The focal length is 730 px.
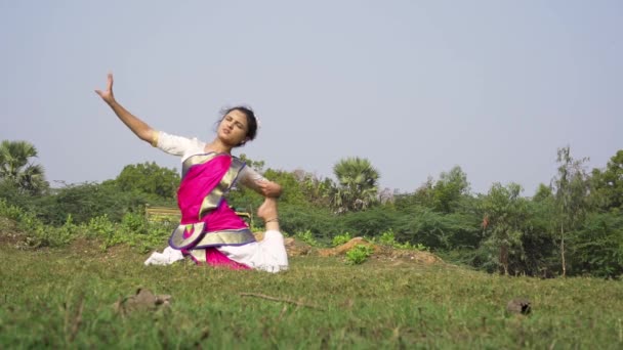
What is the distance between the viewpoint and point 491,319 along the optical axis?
3.60 metres

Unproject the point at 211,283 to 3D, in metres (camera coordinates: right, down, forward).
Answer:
(-0.70, 0.76, 5.11)

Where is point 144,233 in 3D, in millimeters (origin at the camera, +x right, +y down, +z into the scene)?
(-4156, 1470, 18219)

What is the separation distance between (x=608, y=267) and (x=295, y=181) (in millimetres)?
32792

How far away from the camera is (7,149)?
3403 centimetres

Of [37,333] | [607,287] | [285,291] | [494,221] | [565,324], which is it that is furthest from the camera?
[494,221]

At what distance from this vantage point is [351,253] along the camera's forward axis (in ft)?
48.8

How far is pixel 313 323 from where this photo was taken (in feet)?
10.5

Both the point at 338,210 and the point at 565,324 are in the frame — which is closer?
the point at 565,324

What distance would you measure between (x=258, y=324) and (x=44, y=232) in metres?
14.7

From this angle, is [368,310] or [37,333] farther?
[368,310]

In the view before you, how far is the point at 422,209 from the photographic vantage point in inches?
1123

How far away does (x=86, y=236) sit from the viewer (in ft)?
55.2

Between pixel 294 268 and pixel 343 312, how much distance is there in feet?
11.1

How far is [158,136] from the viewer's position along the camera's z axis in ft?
25.2

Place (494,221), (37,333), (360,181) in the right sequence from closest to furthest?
(37,333)
(494,221)
(360,181)

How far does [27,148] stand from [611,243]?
2579cm

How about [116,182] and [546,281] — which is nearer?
[546,281]

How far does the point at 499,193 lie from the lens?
2803 cm

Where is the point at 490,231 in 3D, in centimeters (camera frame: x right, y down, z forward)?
(681, 217, 2780)

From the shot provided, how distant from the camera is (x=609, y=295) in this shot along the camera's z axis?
5707 millimetres

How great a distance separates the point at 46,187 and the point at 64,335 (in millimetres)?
25270

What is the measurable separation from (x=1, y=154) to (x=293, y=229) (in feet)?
51.8
